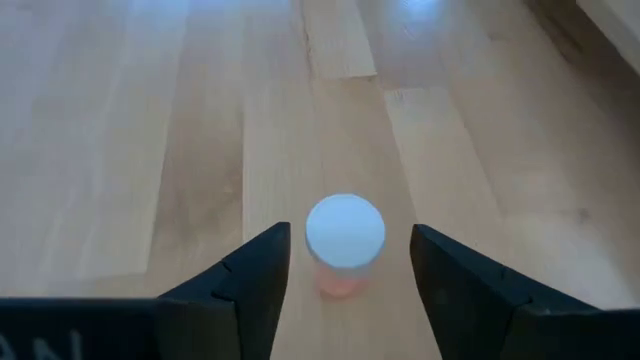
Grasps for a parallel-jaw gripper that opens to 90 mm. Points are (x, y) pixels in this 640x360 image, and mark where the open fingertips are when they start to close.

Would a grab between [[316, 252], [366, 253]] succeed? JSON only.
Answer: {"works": false, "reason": "too_narrow"}

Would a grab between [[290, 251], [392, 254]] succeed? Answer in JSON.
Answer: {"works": true}

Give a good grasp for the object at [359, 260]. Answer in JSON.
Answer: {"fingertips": [[283, 248], [401, 269]]}

